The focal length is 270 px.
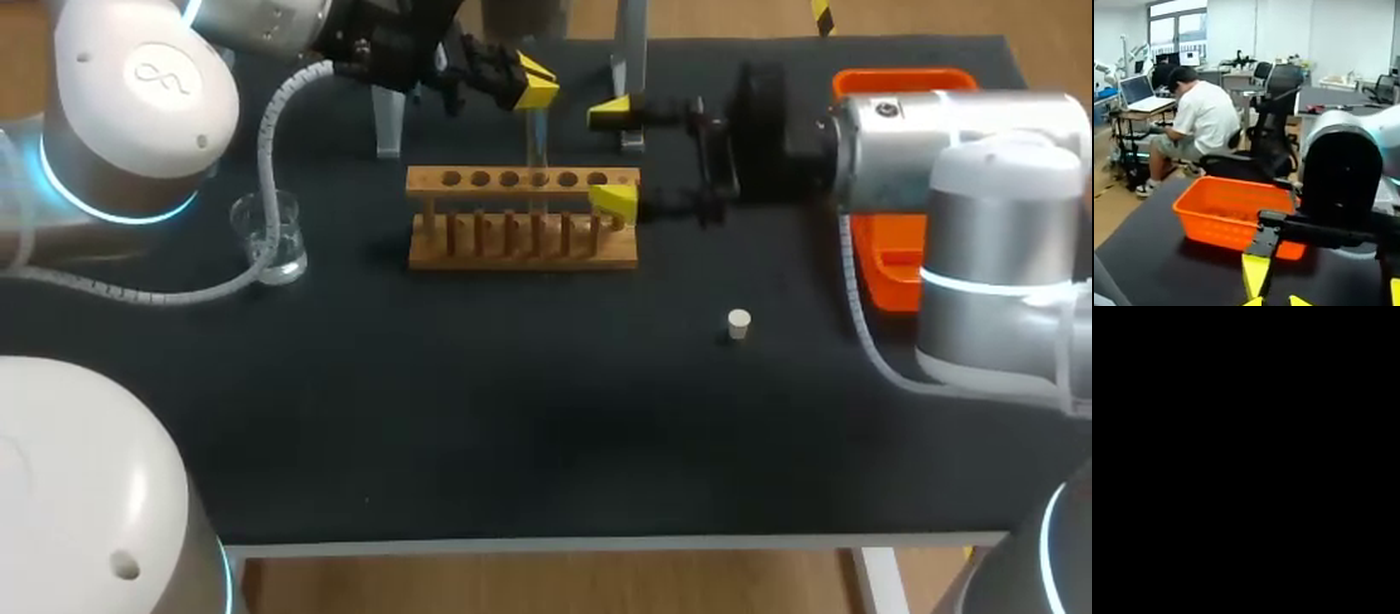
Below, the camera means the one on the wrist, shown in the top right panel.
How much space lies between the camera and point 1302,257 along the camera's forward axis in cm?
51.9

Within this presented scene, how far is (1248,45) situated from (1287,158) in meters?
4.162

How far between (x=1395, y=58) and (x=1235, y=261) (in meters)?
5.207

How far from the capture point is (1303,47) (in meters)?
4.677

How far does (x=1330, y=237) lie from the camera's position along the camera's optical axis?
0.698 feet

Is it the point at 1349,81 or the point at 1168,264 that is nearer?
the point at 1168,264

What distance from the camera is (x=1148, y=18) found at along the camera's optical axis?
545.9cm

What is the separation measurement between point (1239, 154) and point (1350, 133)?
1251 mm

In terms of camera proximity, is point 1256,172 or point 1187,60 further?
point 1187,60

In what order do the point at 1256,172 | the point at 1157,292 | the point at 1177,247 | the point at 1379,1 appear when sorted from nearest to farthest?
the point at 1157,292, the point at 1177,247, the point at 1256,172, the point at 1379,1

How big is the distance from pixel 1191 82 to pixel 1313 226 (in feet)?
5.985

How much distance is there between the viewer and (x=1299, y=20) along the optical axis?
451.4 centimetres

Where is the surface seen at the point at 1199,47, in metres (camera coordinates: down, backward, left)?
(-2.307, -5.422, 1.055)

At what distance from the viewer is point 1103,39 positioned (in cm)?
457.0

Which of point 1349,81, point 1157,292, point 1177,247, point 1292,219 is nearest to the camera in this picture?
point 1292,219

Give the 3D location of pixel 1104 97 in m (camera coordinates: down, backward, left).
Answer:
(-0.726, -2.864, 1.709)

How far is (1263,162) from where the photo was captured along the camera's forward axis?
52.87 inches

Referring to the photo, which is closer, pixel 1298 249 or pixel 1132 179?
pixel 1298 249

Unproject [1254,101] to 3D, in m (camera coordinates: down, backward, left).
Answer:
(-0.591, -3.022, -0.079)

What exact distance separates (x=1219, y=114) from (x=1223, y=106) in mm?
67

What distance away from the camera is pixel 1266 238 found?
0.648ft

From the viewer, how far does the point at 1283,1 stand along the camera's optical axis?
444.9 centimetres

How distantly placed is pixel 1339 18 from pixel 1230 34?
2.115m
